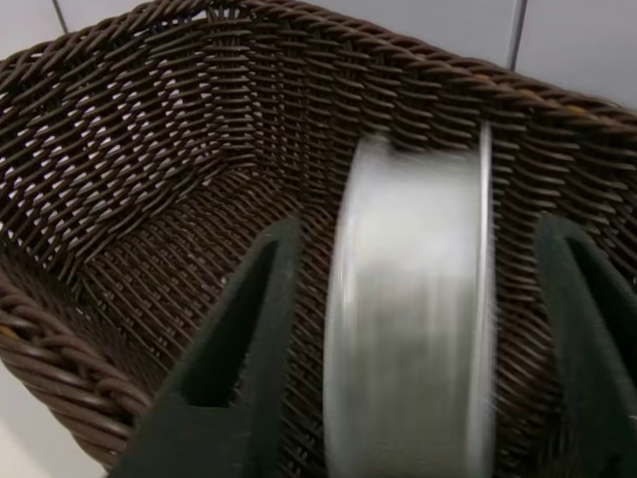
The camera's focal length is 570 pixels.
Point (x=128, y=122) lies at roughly 329 mm from the camera.
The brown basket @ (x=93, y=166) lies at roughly 321 mm from the camera.
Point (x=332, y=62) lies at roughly 307 mm from the camera.
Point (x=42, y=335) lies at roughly 164 mm from the camera.
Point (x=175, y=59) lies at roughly 342 mm from the camera.
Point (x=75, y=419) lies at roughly 149 mm from the camera.
